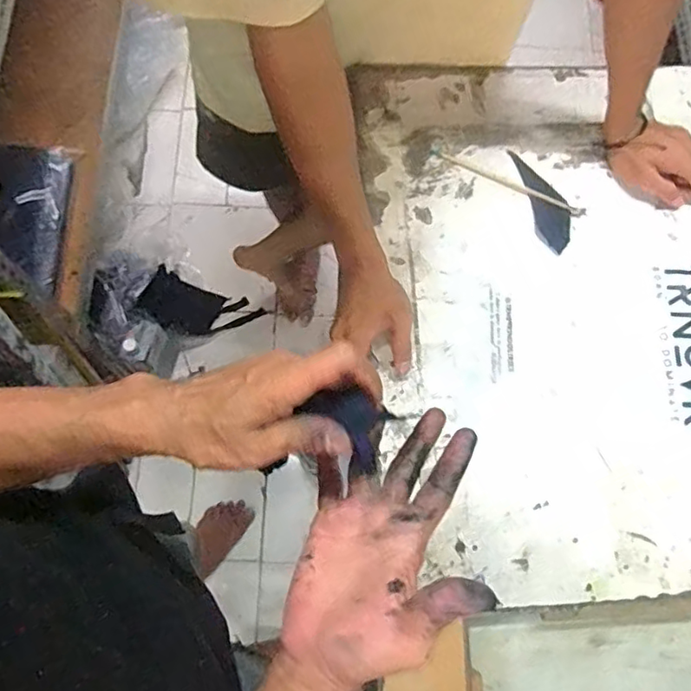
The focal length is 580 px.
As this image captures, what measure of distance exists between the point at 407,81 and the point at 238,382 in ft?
1.787

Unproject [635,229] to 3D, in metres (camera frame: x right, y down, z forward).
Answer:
(0.341, -0.136, 0.677)

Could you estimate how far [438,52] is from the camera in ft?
2.335

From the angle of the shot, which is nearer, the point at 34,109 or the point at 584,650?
the point at 584,650

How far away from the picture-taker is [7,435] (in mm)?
342

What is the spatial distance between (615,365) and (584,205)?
0.196m

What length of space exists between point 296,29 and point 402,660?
17.81 inches

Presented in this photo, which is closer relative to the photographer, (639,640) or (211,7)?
(211,7)

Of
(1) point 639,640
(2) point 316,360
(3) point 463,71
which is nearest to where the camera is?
(2) point 316,360

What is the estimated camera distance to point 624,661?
1.776 feet

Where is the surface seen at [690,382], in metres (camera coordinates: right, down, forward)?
(0.377, 0.041, 0.619)

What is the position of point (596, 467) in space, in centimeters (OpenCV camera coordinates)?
(26.4, 12.8, 59.3)

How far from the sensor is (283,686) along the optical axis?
330 millimetres

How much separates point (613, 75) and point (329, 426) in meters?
0.512

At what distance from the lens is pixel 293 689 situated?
0.327 meters

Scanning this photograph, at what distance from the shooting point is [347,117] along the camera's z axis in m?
0.515

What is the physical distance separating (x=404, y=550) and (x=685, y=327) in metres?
0.479

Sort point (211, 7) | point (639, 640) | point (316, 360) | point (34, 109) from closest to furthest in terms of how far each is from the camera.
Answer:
point (316, 360)
point (211, 7)
point (639, 640)
point (34, 109)

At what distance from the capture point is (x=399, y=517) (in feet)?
1.166

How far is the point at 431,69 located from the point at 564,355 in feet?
1.290

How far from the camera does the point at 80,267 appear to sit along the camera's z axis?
1.062 meters

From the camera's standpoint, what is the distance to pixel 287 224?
3.967 ft

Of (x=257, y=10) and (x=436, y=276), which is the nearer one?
(x=257, y=10)
